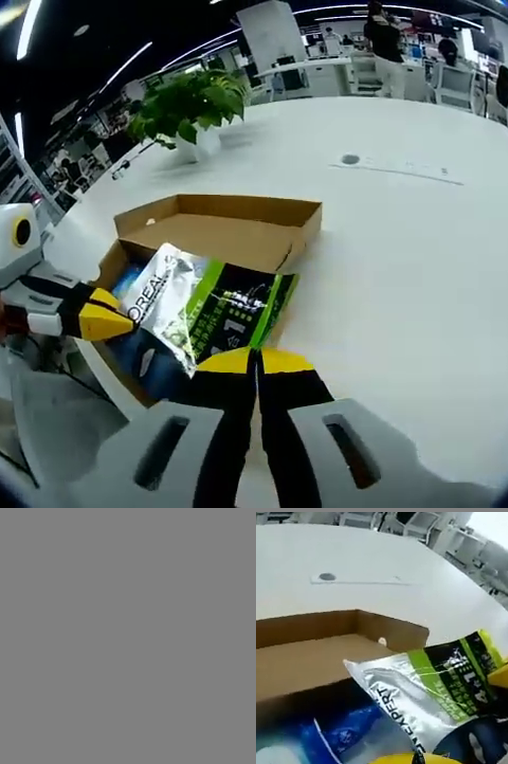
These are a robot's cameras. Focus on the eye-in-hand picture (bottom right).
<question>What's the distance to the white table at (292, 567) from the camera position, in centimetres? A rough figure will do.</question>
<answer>49 centimetres, roughly.</answer>
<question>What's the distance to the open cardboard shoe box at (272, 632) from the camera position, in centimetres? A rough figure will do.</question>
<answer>27 centimetres, roughly.</answer>
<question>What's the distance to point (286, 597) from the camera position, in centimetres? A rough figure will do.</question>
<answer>39 centimetres, roughly.</answer>
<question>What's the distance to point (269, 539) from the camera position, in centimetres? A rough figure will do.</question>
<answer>61 centimetres, roughly.</answer>
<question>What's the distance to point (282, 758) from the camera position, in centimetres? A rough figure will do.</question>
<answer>15 centimetres, roughly.</answer>
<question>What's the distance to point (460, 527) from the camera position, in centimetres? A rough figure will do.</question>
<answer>413 centimetres, roughly.</answer>
